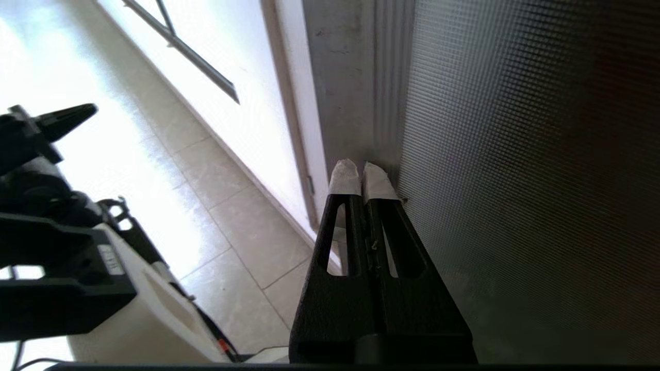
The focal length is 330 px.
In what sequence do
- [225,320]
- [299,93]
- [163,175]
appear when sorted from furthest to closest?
[163,175] → [225,320] → [299,93]

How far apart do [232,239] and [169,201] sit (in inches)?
21.60

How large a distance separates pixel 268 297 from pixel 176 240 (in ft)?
2.145

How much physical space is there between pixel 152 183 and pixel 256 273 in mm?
1041

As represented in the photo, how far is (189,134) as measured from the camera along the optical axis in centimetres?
234.0

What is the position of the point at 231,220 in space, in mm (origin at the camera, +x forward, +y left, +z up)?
(1779, 555, -190)

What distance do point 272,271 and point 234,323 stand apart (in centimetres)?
26.7

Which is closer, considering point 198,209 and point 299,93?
point 299,93

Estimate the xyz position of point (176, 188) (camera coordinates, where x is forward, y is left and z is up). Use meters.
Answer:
(2.016, 0.964, -0.022)

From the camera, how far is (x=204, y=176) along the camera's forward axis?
80.25 inches

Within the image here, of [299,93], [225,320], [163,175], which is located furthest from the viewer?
[163,175]

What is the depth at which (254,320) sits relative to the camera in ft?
4.569

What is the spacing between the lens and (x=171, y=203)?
1.937m

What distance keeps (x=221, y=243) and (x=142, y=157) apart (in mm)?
1049

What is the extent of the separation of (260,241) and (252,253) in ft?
0.235

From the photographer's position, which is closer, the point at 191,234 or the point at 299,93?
the point at 299,93

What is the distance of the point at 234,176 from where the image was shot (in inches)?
78.82

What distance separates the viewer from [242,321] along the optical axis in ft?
4.585

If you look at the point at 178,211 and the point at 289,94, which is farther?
the point at 178,211

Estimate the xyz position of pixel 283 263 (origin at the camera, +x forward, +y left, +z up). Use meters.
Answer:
(1.556, 0.239, -0.363)

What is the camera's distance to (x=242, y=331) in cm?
137.0

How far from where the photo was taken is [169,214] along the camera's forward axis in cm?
188.2

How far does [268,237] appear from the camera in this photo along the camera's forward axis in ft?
5.459
